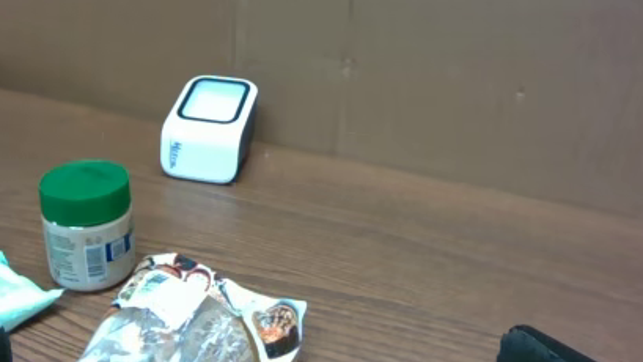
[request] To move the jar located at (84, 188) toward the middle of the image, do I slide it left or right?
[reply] Right
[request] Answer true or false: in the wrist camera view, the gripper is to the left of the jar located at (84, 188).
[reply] False
